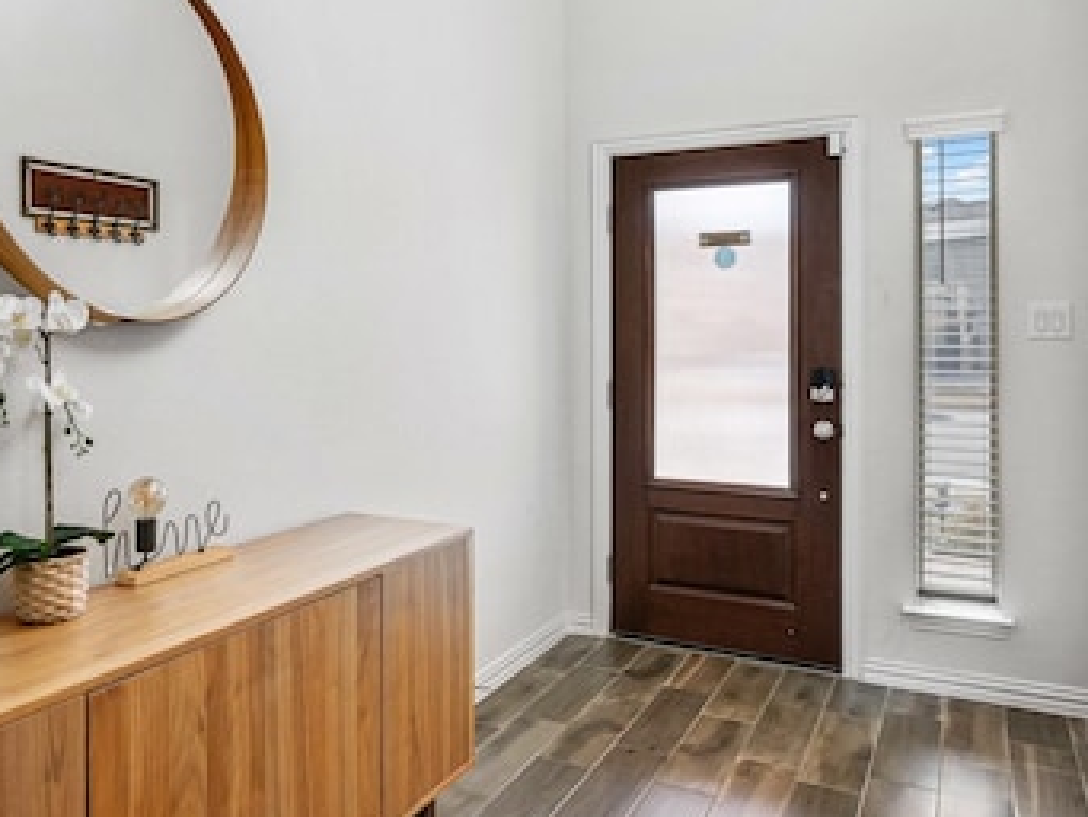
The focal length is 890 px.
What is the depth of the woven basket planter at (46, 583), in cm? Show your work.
Edge pixels: (10, 587), (90, 587)
Real span ≈ 14.3 cm
Apparent span = 90 - 10 = 80 px
Depth = focal length × real span / apparent span = 890 × 14.3 / 80 = 159.1 cm
